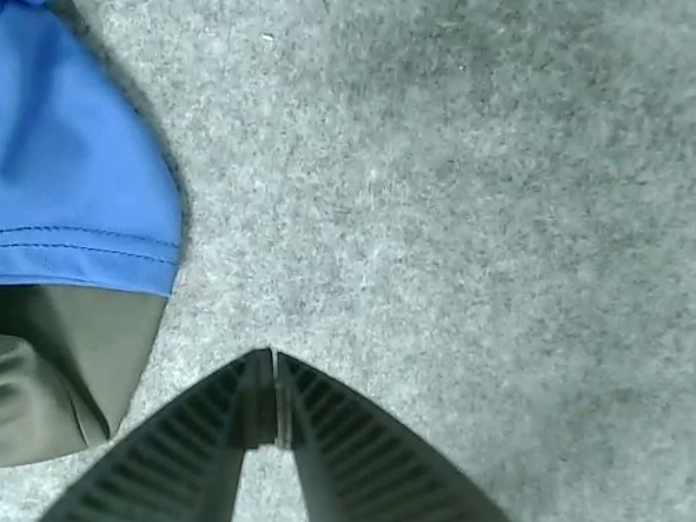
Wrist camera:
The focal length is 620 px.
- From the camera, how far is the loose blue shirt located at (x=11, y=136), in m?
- roughly 0.166 metres
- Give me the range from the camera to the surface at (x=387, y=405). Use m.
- roughly 0.235 metres
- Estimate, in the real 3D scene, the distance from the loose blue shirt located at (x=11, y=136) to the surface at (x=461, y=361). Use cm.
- roughly 16.5 centimetres
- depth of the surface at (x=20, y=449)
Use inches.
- roughly 8.3 inches
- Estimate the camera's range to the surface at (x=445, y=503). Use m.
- roughly 0.087 metres
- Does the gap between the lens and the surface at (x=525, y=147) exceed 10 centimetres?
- yep
